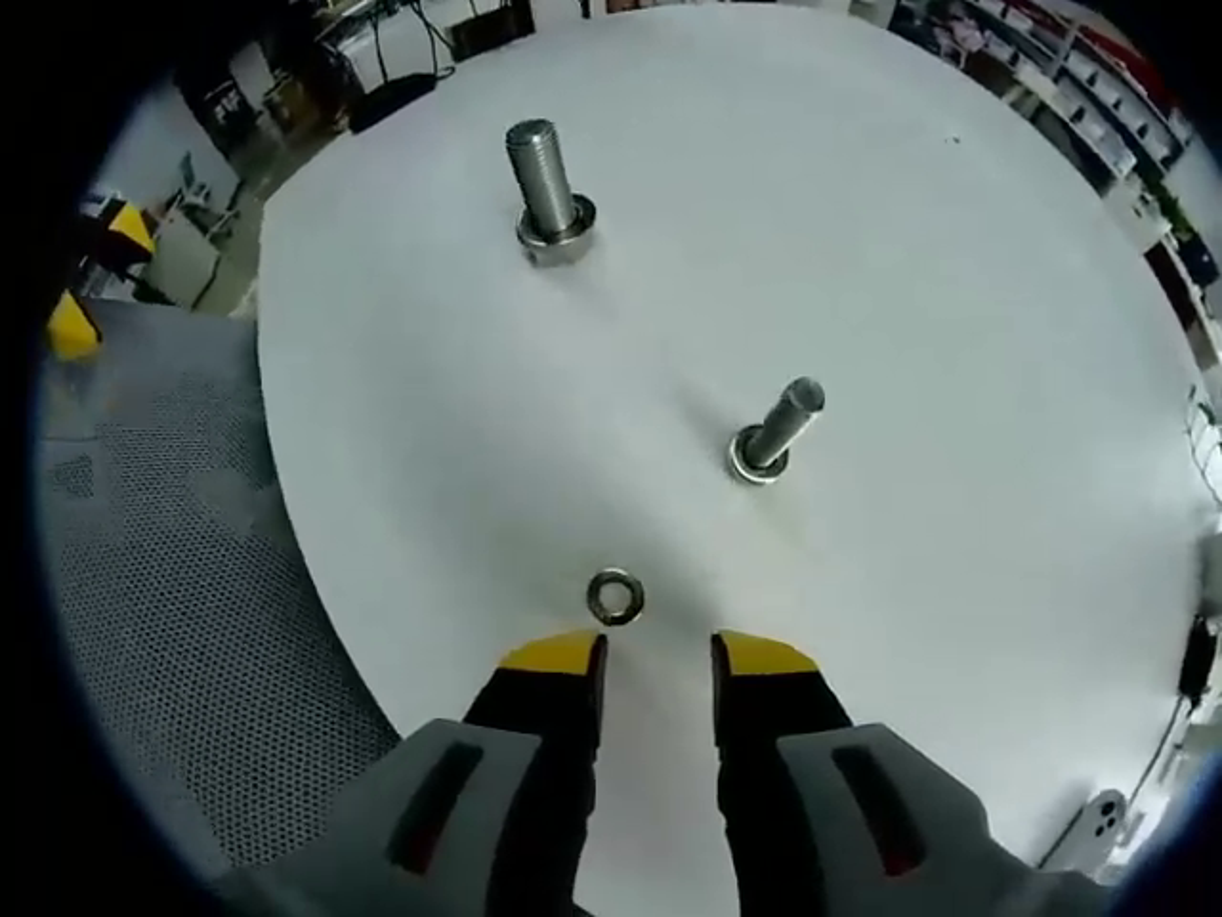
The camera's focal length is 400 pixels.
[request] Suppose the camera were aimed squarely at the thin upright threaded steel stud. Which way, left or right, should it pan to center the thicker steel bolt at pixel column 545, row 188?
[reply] left
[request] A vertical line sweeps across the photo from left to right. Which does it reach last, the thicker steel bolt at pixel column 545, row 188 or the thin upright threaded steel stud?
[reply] the thin upright threaded steel stud
